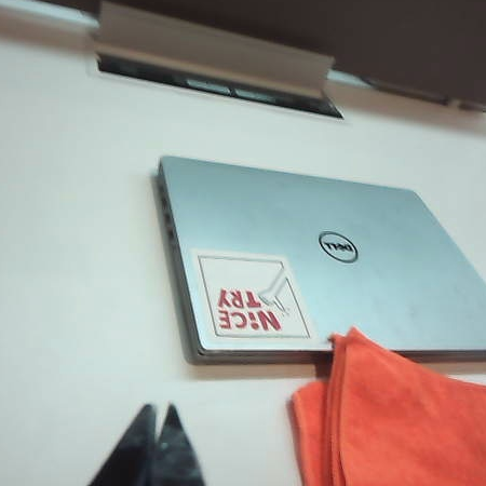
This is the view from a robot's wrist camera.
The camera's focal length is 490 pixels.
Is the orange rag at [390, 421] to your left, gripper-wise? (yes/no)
No.

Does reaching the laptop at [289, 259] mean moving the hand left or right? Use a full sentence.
Relative to my fingers, the laptop at [289, 259] is on my right.

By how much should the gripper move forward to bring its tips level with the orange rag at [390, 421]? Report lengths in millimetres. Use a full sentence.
Counting only the direction the gripper points, the orange rag at [390, 421] is ahead of the jaw tips by 174 mm.

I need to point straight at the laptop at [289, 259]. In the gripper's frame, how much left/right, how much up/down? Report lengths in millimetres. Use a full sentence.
Aligning the claw with the laptop at [289, 259] in the end effector's frame takes 80 mm right and 156 mm down.

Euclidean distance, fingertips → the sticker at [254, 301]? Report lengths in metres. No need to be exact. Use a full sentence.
From the fingertips, the distance to the sticker at [254, 301] comes to 0.29 m.

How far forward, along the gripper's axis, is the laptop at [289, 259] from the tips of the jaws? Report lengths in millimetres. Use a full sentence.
The along-axis distance from the fingertips to the laptop at [289, 259] works out to 303 mm.

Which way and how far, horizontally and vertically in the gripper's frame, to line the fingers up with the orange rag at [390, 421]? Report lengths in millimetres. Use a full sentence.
To center the orange rag at [390, 421] on the tool axis, the gripper moves 137 mm right and 208 mm down.

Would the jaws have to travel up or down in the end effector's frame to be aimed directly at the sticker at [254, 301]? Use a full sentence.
In the gripper frame, pointing straight at the sticker at [254, 301] requires the gripper to move down.

